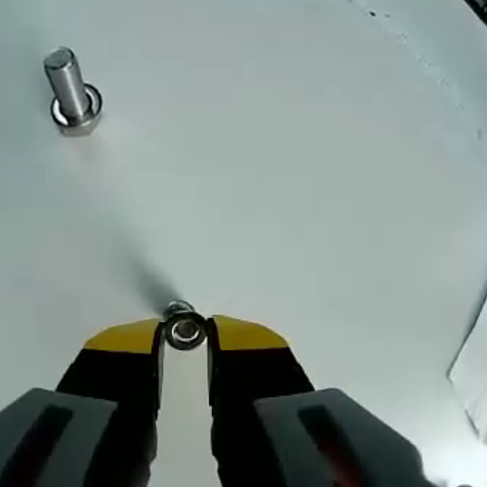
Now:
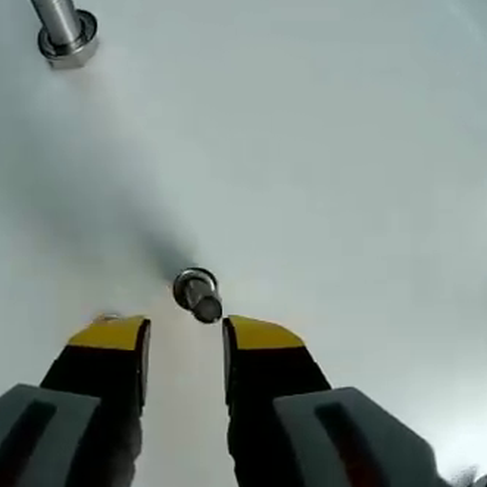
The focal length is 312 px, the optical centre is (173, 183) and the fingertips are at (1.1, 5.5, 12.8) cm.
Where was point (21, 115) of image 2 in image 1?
[35, 173]
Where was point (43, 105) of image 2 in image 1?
[52, 165]
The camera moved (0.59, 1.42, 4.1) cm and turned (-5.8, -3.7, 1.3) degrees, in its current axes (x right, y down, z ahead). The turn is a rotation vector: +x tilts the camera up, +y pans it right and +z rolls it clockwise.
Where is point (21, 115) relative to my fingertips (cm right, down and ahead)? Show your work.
Same point in image 1: (35, 173)
Lens distortion: too large to triangulate
Estimated depth ≈ 16.3 cm
Right of the camera ≈ -8.9 cm
Down from the camera ≈ -4.0 cm
From the fingertips = (right, down, depth) - fingertips = (-8.9, -4.0, 16.3) - (1.1, 5.5, 12.8) = (-10.0, -9.5, 3.5) cm
If I closed now, would that point be between the fingertips? no
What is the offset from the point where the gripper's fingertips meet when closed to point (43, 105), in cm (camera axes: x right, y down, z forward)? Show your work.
Same point in image 1: (52, 165)
Lens distortion: too large to triangulate
Estimated depth ≈ 16.5 cm
Right of the camera ≈ -7.5 cm
Down from the camera ≈ -4.5 cm
From the fingertips = (right, down, depth) - fingertips = (-7.5, -4.5, 16.5) - (1.1, 5.5, 12.8) = (-8.6, -10.0, 3.7) cm
If I closed now, would that point be between the fingertips? no
